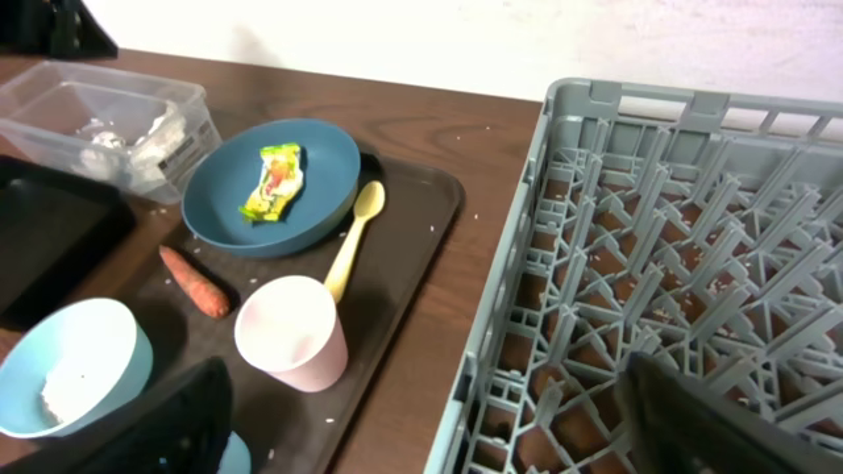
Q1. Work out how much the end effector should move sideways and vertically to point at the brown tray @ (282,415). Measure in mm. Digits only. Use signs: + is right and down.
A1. (-114, 216)

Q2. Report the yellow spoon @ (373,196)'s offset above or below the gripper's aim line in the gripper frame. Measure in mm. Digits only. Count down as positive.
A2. 93

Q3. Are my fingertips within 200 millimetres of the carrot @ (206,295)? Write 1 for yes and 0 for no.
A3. 0

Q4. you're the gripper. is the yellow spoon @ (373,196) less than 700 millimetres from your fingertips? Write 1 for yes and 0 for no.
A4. 1

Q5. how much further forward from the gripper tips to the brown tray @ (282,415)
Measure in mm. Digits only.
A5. 190

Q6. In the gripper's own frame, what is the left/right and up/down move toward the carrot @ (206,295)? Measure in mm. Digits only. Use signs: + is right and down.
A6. (-206, 153)

